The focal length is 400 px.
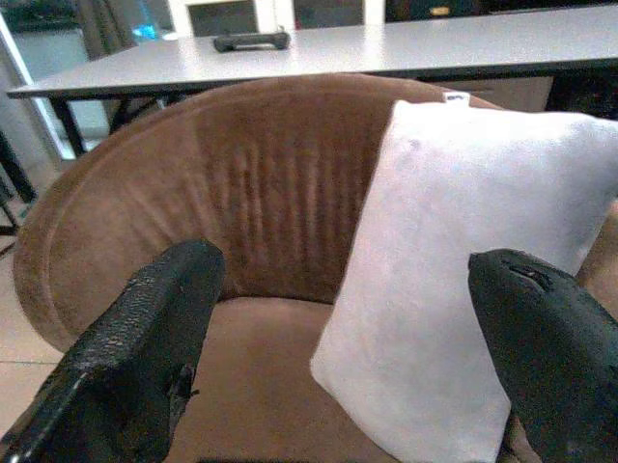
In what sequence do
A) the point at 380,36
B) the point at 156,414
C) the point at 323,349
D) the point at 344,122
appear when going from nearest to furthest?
the point at 156,414
the point at 323,349
the point at 344,122
the point at 380,36

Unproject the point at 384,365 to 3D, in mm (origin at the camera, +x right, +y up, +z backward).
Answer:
(78, -147, -432)

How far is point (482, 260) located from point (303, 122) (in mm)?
586

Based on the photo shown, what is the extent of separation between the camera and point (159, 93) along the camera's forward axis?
0.803m

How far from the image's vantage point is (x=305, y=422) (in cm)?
50.9

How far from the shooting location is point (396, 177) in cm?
44.0

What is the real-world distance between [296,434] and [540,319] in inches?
19.35

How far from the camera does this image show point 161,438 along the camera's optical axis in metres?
0.068

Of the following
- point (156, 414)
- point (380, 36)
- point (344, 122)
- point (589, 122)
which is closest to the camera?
point (156, 414)

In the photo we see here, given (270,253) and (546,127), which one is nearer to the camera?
(546,127)

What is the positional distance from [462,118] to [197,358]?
1.343 feet

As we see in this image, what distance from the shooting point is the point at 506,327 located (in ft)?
0.278

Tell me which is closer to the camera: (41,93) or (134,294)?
(134,294)

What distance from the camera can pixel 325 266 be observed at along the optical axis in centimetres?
67.6

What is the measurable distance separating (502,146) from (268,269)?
0.451 meters

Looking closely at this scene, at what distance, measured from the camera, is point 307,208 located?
0.654m

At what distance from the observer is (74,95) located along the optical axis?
84.5 cm

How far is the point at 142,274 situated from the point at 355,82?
642 millimetres

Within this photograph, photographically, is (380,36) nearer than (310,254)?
No

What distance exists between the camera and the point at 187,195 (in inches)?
26.30

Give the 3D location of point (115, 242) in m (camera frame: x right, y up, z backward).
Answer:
(-0.313, -0.018, -0.617)

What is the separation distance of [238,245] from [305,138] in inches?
8.71

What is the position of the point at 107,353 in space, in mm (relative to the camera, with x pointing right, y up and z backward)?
(-31, -18, -58)
